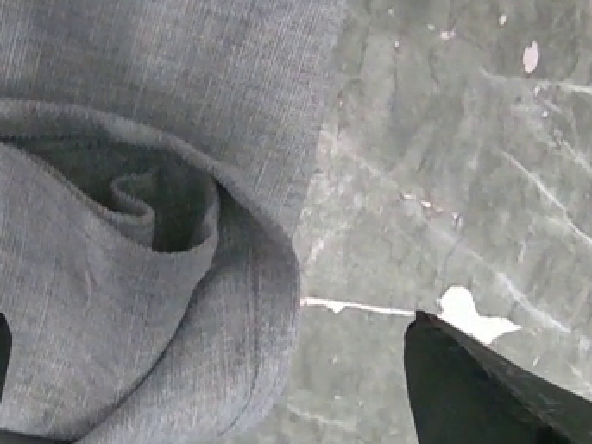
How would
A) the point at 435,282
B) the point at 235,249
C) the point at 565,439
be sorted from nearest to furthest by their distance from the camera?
the point at 565,439, the point at 235,249, the point at 435,282

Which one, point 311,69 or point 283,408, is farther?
point 283,408

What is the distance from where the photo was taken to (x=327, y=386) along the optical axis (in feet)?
0.785

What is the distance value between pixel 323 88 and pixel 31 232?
0.080 meters

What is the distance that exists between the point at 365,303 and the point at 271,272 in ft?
0.219

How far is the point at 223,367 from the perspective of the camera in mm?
173

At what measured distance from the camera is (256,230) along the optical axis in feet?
0.574

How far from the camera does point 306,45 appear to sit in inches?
7.30

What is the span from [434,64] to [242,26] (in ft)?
0.201

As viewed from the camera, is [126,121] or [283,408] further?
[283,408]

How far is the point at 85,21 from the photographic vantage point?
0.570 ft

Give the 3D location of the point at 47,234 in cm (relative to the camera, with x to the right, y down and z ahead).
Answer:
(-5.9, 0.3, 17.1)

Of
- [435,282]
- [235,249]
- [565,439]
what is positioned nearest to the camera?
[565,439]

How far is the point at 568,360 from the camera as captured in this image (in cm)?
26.9

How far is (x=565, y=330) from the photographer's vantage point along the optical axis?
0.866 feet

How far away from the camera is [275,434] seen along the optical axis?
0.239 metres

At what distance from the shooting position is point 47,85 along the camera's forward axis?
0.573 ft

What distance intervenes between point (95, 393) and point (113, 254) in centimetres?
3.7

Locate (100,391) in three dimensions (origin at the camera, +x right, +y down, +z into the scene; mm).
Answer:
(-47, 40, 173)

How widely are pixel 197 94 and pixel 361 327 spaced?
94mm

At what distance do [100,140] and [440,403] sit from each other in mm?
101

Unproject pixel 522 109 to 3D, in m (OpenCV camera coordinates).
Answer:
(0.067, -0.033, 0.228)
